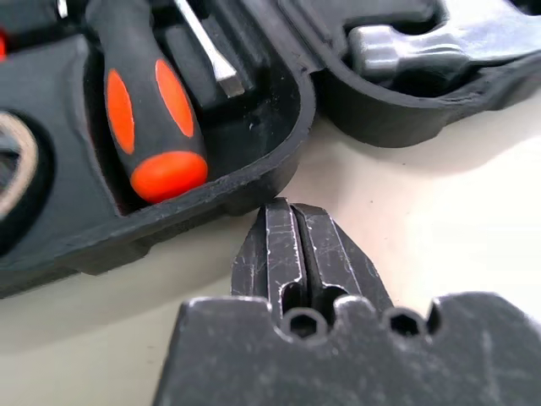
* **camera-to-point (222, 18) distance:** 12.5 centimetres
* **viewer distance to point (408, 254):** 10.6 centimetres
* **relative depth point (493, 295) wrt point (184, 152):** -3.9 centimetres
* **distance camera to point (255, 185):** 8.4 centimetres
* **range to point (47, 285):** 10.6 centimetres
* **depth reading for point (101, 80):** 11.5 centimetres
